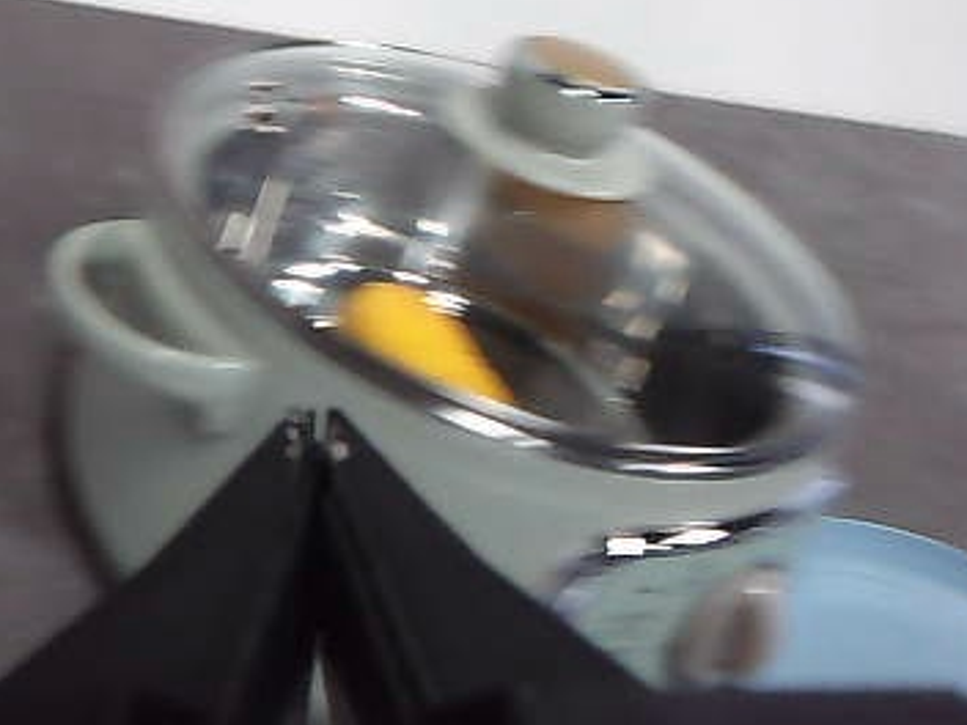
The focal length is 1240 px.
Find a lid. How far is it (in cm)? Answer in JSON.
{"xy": [559, 328], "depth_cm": 47.9}
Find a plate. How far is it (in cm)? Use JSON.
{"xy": [894, 608], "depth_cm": 49.7}
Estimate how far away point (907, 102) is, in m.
1.105
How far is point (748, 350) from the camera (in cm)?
43.8
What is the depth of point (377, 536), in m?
0.101
